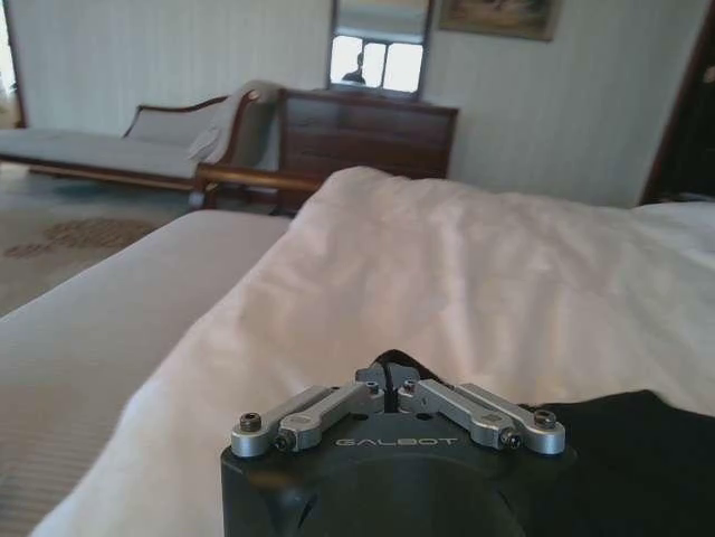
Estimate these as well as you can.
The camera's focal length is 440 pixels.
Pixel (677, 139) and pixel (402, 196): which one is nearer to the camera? It's pixel (402, 196).
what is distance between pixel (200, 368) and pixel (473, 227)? The distance is about 27.8 inches.
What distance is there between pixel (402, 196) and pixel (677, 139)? Close to 115.6 inches.
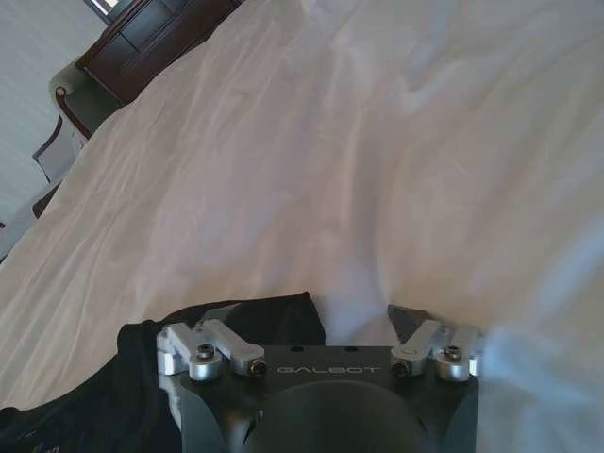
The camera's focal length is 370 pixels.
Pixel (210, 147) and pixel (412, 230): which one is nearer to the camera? It's pixel (412, 230).
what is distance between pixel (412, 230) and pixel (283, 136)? The distance is about 8.3 inches.
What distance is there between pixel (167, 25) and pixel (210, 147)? Close to 96.9 inches.
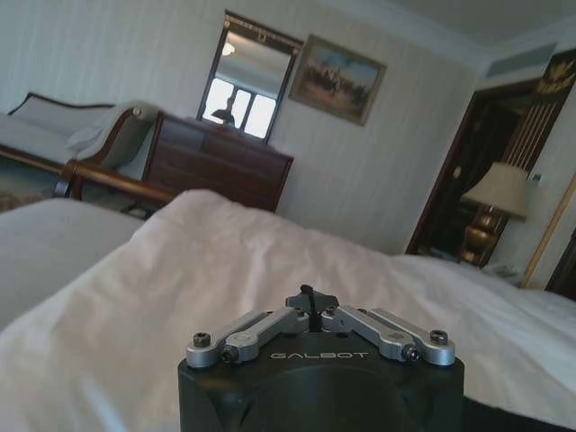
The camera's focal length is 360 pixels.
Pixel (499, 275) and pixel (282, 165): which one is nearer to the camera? It's pixel (499, 275).
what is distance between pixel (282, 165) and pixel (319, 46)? The distance is about 48.2 inches.
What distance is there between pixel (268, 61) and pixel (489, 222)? Close to 90.5 inches.
